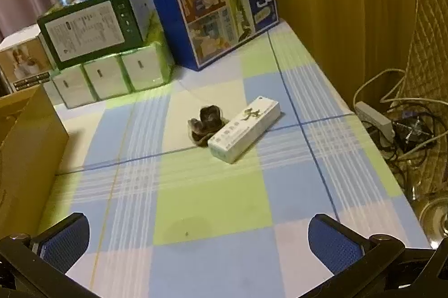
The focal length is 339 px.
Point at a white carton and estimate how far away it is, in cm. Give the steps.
Position in the image: (244, 130)
Edge pixels: (234, 117), (256, 139)
Apparent size = sqrt((256 - 234)^2 + (139 - 117)^2) = 31 px
Physical size ≈ 4.7 cm
Depth = focal length * physical size / apparent size = 339 * 4.7 / 31 = 51.4 cm
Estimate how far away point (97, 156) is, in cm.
57.7
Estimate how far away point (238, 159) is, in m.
0.485
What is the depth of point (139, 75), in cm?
69.1
